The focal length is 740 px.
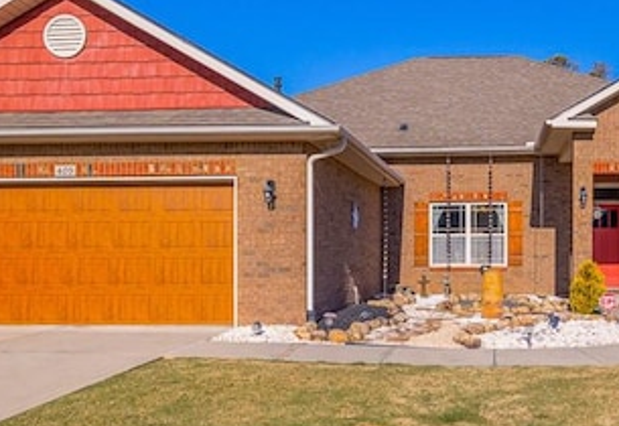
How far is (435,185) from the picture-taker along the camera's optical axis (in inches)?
713

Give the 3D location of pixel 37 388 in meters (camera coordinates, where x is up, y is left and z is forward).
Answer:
(-1.78, 2.75, 7.97)

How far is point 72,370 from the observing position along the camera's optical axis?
8865 mm

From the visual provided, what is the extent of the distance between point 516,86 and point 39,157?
44.4ft

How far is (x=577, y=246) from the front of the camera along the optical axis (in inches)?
566

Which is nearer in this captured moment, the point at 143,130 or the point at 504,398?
the point at 504,398

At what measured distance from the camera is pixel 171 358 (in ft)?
31.3

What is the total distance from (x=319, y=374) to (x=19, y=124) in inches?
276

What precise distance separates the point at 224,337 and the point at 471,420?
5.11 m

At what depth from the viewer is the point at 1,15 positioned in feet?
42.4

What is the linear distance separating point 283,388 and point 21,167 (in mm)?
6889

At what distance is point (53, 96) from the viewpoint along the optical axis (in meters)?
13.0

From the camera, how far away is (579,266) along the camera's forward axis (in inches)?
540

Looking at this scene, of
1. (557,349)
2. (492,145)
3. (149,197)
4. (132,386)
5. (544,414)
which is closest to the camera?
(544,414)

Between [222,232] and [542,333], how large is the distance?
520 centimetres

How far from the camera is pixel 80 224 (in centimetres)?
1235

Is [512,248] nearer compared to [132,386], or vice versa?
[132,386]

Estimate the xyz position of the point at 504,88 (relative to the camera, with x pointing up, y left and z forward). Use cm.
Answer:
(358, -559, 2071)

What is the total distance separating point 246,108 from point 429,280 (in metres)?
7.88

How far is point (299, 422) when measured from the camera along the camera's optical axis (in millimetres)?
6463

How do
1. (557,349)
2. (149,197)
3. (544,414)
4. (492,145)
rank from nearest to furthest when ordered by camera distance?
(544,414) < (557,349) < (149,197) < (492,145)

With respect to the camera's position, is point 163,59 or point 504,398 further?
point 163,59

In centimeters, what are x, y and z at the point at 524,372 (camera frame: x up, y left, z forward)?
(-185, -250, 849)
